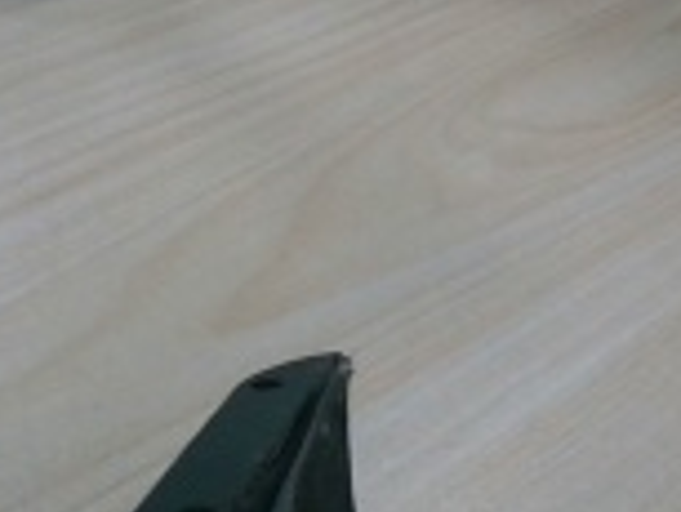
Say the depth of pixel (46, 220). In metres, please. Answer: Maybe 0.212 metres.
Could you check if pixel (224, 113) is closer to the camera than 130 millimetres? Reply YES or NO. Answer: NO
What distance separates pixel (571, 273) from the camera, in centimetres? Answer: About 20.4 centimetres from the camera.
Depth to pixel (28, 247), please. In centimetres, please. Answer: Roughly 20.7 centimetres.
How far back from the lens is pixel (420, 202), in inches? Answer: Depth: 8.6 inches.
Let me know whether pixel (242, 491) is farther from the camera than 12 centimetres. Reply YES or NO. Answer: NO
